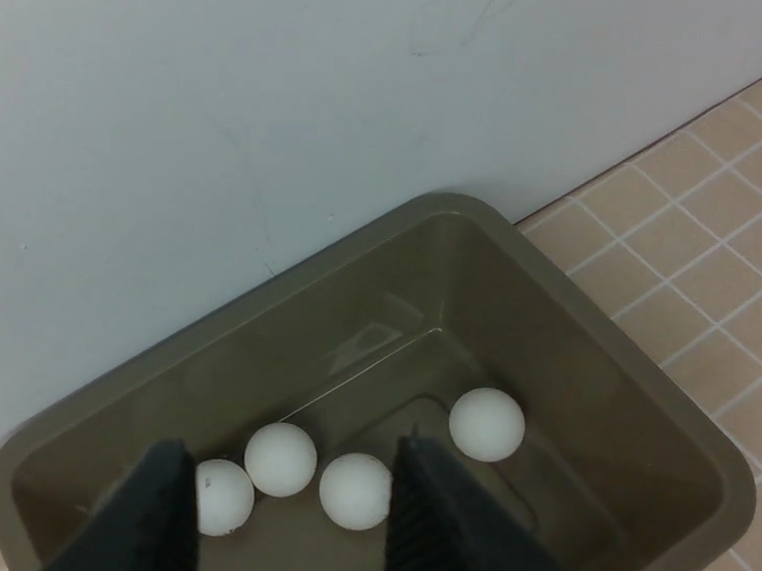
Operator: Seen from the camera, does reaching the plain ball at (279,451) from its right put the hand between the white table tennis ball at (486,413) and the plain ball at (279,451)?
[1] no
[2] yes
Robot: 2
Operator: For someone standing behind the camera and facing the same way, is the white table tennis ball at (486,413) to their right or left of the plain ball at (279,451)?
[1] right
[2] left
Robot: 1
